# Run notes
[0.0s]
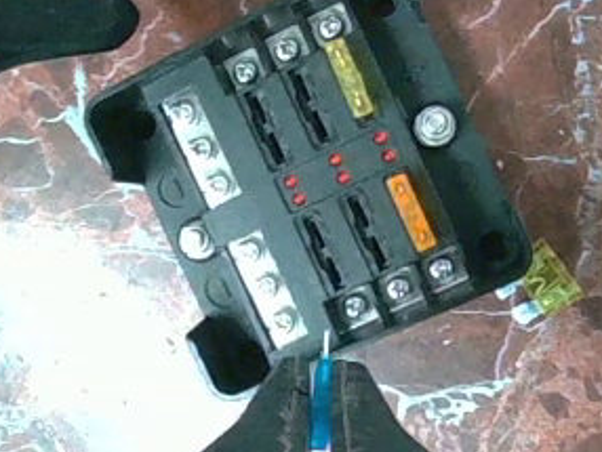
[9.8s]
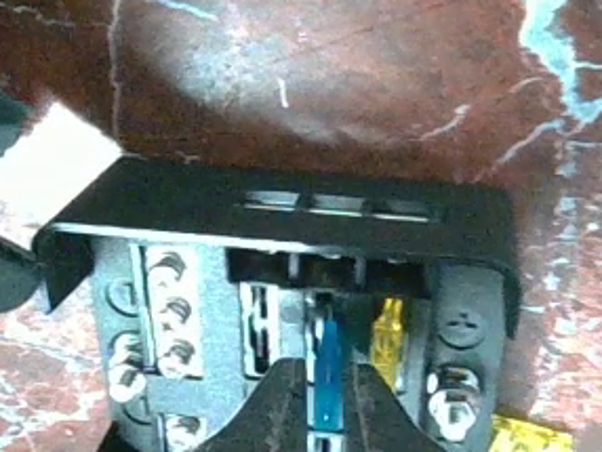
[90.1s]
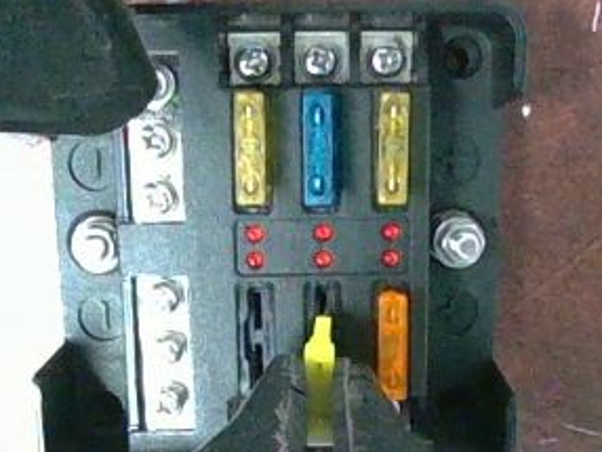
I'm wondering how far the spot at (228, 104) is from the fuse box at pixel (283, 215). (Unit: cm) 2.2 cm.
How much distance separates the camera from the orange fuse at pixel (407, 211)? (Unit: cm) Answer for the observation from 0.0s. 20.0 cm.
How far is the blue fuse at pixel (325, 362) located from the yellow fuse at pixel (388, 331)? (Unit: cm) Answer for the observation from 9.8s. 1.4 cm.
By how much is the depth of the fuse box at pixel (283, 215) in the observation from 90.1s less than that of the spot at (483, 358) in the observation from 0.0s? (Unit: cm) 7.3 cm.
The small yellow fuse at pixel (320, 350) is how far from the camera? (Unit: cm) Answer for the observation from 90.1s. 14.2 cm.
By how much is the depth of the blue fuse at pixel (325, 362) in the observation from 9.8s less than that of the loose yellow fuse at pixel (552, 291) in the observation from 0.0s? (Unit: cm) 6.4 cm.
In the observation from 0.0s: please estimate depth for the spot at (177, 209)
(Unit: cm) 22.6 cm.
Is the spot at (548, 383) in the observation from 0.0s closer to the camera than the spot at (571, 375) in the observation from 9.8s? No.
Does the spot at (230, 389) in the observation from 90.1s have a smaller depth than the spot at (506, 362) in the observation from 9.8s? Yes.
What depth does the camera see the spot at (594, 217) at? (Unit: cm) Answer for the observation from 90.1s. 17.4 cm.
